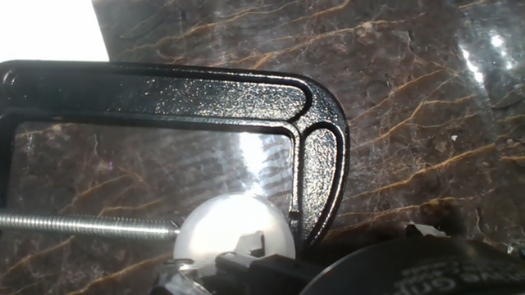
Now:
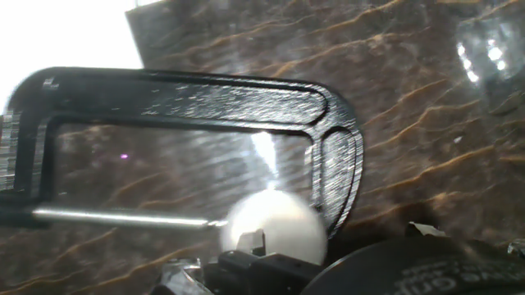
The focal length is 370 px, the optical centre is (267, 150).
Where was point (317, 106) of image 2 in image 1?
[299, 100]
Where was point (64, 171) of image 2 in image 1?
[21, 174]
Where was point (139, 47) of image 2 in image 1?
[106, 38]
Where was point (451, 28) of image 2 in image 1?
[448, 13]
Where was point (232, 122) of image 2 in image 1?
[205, 118]
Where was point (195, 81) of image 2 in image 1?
[166, 74]
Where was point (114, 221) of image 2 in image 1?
[71, 229]
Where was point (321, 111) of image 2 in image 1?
[303, 106]
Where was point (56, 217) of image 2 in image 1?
[9, 224]
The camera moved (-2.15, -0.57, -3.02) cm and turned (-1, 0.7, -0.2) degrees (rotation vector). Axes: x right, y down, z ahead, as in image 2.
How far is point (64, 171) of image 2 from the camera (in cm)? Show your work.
Match in image 1: (21, 174)
Lens distortion: small
Corrected for the turn = (21, 174) rotated by (1, -0.7, 0.2) degrees = (15, 167)
Shift in x = 15 - 64 = -49 px
Pixels from centre = 15 - 267 = -252 px
Depth = (focal length × move right - pixels from centre × move ahead) / shift = (370 × (-2.15) - (-252) × (-3.02)) / (-49) = (-795.5 - 761.04) / (-49) = -1556.54 / (-49) = 31.8 cm
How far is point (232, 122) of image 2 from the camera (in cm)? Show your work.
Match in image 1: (205, 118)
Lens distortion: small
Corrected for the turn = (205, 118) rotated by (1, -0.7, 0.2) degrees = (200, 111)
Shift in x = 200 - 232 = -32 px
Pixels from centre = 200 - 267 = -67 px
Depth = (focal length × move right - pixels from centre × move ahead) / shift = (370 × (-2.15) - (-67) × (-3.02)) / (-32) = (-795.5 - 202.34) / (-32) = -997.84 / (-32) = 31.2 cm
